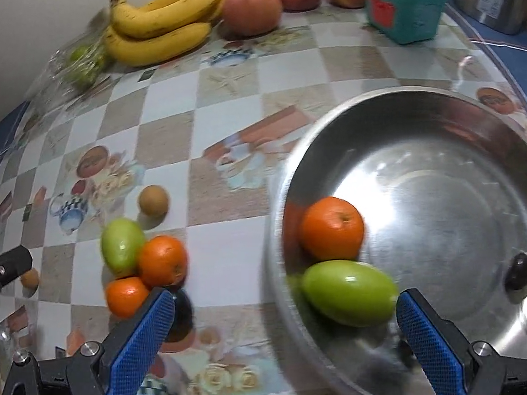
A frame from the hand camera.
Q1. A graduated filter darkens the photo progressively toward its top edge. Which of the orange located at (330, 227) or the green fruit located at (350, 292) gets darkened more?
A1. the orange

Q2. Working up from the photo's lower edge, would the orange located at (330, 227) be met later than the green fruit located at (350, 292)?
A2. yes

Q3. If the camera pans steadily, which direction, right or left, keeps the steel bowl located at (450, 191) in view the longest?
A3. right

